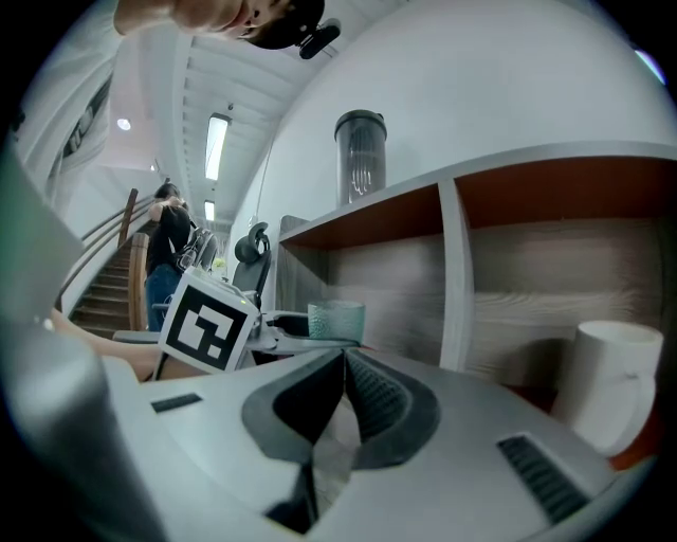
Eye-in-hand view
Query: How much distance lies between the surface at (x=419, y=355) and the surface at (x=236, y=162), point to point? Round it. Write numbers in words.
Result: two hundred eighty-seven centimetres
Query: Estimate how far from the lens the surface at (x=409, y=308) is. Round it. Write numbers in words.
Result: twenty-four centimetres
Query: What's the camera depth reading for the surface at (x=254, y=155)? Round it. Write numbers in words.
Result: one hundred seventy-four centimetres
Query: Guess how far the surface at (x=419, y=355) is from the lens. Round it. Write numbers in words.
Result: twenty-two centimetres
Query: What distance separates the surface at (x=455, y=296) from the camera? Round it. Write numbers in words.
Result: nine centimetres
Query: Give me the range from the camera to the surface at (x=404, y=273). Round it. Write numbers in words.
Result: twenty-five centimetres
